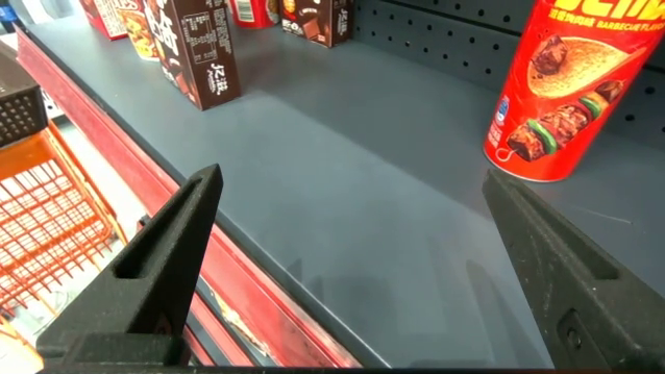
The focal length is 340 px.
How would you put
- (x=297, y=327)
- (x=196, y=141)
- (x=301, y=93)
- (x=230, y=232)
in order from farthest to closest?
(x=301, y=93) > (x=196, y=141) > (x=230, y=232) > (x=297, y=327)

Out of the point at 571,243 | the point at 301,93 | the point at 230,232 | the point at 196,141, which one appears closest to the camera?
the point at 571,243

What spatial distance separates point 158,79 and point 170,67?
1.67 inches

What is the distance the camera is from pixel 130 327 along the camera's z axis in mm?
65

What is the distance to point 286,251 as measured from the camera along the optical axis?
20.8 centimetres

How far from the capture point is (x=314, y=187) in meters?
0.249

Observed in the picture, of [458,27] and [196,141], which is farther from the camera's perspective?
[458,27]

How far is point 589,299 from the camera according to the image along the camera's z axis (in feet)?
0.245

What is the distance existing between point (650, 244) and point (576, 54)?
0.134 metres

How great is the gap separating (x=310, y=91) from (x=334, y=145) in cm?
9.8

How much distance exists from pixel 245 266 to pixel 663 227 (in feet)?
0.923

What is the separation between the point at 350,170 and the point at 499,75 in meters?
0.226

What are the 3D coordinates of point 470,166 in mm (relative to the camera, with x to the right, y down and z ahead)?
(109, -17, 270)

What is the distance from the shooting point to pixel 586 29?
0.634ft

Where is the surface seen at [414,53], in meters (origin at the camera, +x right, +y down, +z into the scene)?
(0.103, -0.168, 0.426)

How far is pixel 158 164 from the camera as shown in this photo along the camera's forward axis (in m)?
0.279

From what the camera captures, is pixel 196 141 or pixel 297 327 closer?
pixel 297 327

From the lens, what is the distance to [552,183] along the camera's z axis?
262 millimetres

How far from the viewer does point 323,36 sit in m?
0.458

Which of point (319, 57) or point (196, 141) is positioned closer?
point (196, 141)

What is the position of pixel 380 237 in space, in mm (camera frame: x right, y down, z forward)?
(31, 32, 217)

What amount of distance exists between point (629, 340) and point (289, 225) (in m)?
0.179

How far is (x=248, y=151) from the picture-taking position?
0.916 feet
